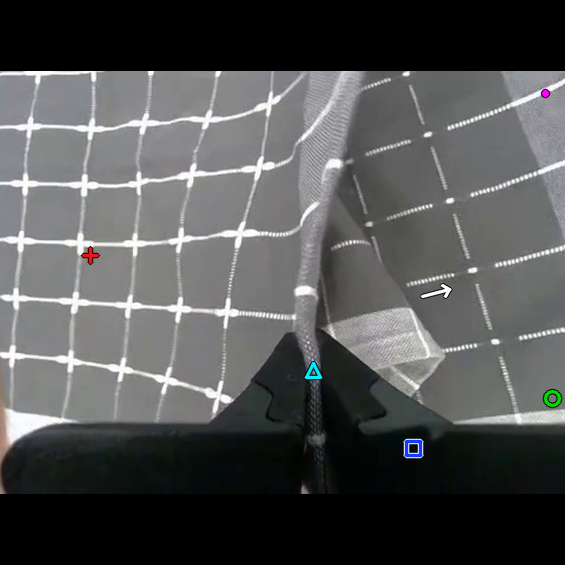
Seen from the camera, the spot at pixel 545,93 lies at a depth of 15 centimeters.
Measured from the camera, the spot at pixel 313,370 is 8 centimeters away.
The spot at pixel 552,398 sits 15 centimeters from the camera.
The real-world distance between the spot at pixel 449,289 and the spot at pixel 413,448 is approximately 13 centimeters.
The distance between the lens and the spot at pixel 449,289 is 16 centimeters.
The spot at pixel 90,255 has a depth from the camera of 21 centimeters.
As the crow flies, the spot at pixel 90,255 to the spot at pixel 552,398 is 23 centimeters.
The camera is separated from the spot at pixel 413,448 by 4 centimeters.
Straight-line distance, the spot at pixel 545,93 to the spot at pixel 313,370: 15 centimeters.
